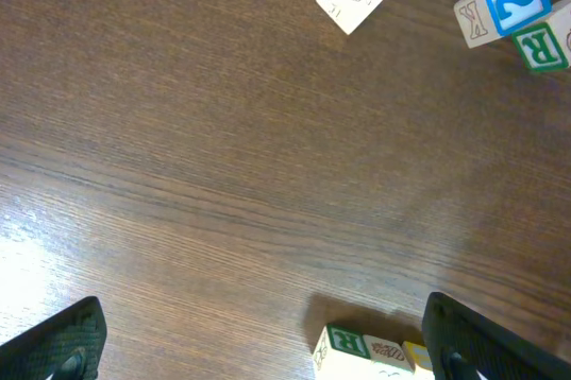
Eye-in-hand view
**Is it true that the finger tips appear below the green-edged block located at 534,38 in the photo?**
yes

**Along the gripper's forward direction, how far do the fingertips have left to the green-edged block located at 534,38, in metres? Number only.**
0.15

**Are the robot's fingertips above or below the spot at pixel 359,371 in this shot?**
above

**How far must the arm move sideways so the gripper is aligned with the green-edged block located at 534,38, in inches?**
6 to the right

